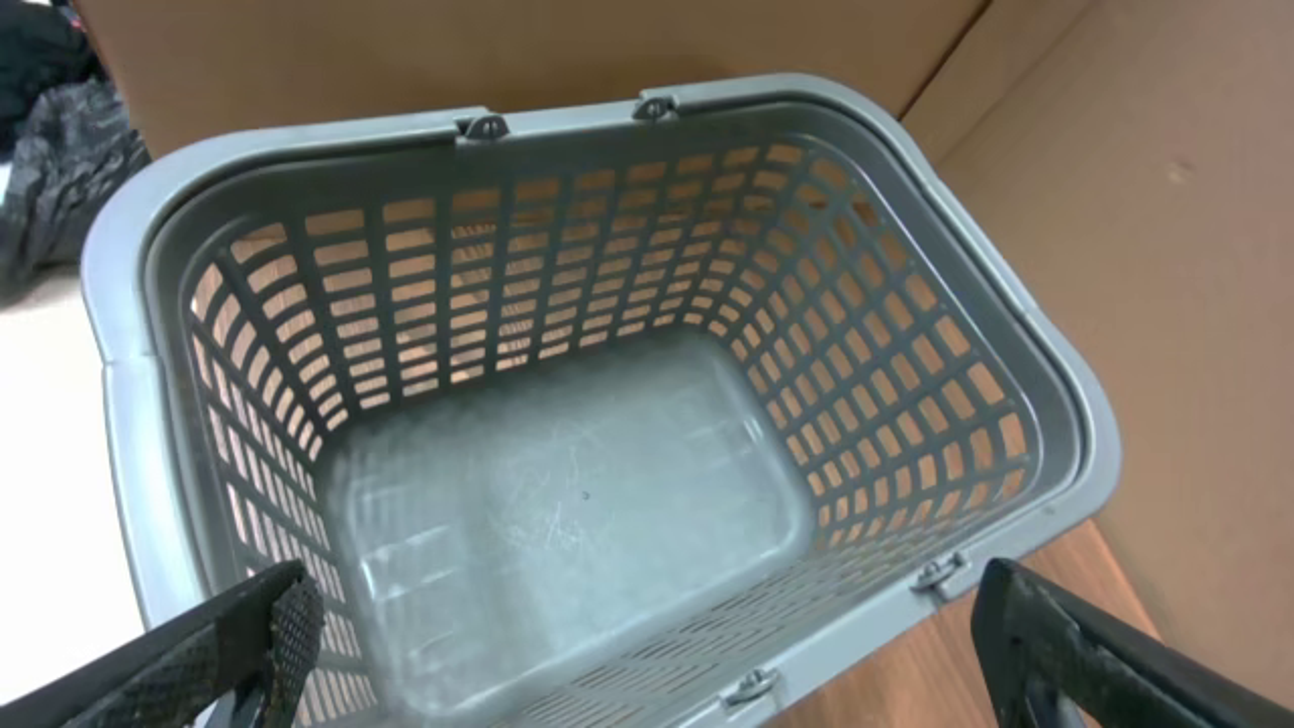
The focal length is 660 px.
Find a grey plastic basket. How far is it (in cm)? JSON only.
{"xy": [613, 371], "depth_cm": 56.7}
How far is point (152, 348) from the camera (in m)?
0.230
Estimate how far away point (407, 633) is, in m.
0.432
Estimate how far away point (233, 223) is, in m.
0.290
